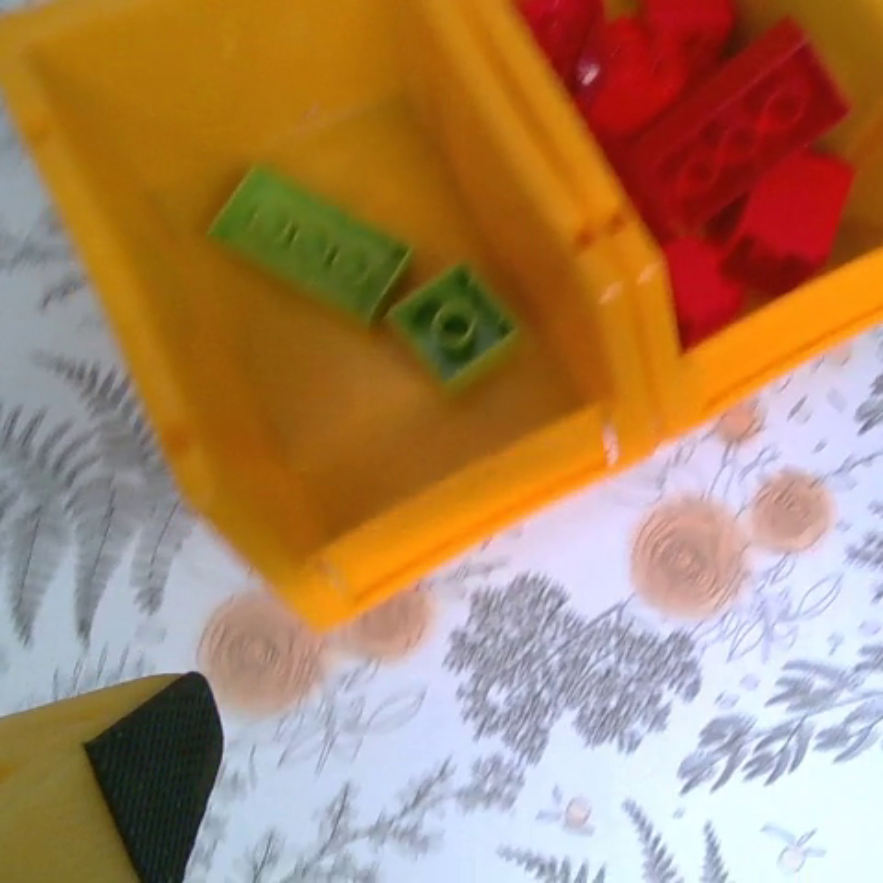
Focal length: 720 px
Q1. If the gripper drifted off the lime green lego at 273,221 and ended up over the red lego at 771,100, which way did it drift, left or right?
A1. right

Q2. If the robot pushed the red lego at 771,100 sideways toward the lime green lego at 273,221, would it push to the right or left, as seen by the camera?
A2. left

